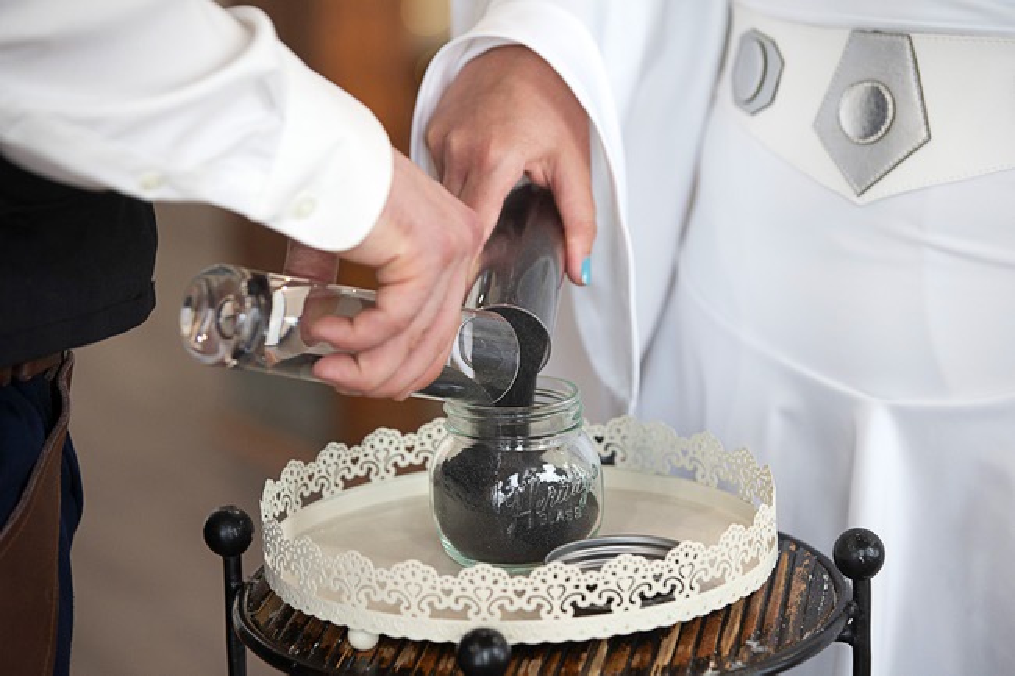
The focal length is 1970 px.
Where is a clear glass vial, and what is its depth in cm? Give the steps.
Pixel: (283, 347)
Endpoints: (180, 309), (517, 362)
Span in the image = sqrt((517 - 180)^2 + (362 - 309)^2) = 341 px
Actual span: about 18.1 cm
Distance from the camera = focal length * actual span / span in the image = 1970 * 18.1 / 341 = 104.6 cm
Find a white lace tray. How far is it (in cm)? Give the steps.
Pixel: (425, 595)
Endpoints: (266, 548), (776, 534)
Span in the image = sqrt((776 - 266)^2 + (548 - 534)^2) = 510 px
Actual span: about 29.5 cm
Distance from the camera = focal length * actual span / span in the image = 1970 * 29.5 / 510 = 114.0 cm
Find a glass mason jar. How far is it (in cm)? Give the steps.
Pixel: (516, 480)
Endpoints: (453, 558), (580, 397)
Span in the image = sqrt((580 - 453)^2 + (558 - 397)^2) = 205 px
Actual span: about 12.0 cm
Distance from the camera = focal length * actual span / span in the image = 1970 * 12.0 / 205 = 115.3 cm
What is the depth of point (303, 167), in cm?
100.5
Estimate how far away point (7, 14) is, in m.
0.963
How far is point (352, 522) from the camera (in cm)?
125.6
